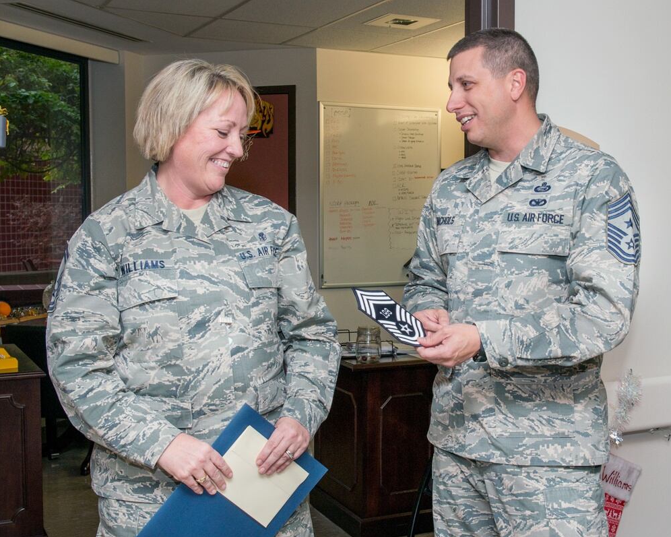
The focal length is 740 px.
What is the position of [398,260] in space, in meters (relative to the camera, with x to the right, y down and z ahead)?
(0.56, -0.07, 6.66)

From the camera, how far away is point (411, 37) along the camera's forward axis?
588 centimetres

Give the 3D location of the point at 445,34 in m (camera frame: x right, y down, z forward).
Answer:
(0.86, -1.82, 5.80)

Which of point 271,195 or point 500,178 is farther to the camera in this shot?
point 271,195

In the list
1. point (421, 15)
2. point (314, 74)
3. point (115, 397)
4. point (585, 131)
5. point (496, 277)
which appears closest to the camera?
point (115, 397)

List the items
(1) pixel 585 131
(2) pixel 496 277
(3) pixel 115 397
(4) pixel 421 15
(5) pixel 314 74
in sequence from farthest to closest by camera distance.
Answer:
1. (5) pixel 314 74
2. (4) pixel 421 15
3. (1) pixel 585 131
4. (2) pixel 496 277
5. (3) pixel 115 397

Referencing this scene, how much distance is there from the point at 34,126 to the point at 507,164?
515cm

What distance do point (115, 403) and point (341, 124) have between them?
5.09 m

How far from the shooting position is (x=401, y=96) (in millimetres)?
6591

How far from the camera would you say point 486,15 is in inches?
85.5

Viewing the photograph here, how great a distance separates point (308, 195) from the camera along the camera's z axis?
637 cm

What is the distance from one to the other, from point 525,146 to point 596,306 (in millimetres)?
448

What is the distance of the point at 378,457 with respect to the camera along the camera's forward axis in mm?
3670

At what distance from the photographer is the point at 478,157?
1.99m

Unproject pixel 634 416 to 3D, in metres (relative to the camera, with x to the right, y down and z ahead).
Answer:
(0.90, 0.45, 2.25)

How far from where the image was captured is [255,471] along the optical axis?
5.19 feet

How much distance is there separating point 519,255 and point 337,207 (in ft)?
15.2

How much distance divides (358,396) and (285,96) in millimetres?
3429

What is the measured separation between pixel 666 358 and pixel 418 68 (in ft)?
15.5

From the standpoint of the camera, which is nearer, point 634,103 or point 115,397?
point 115,397

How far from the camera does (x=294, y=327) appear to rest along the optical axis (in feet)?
5.82

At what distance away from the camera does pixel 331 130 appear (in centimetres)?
633

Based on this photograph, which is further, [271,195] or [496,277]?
[271,195]
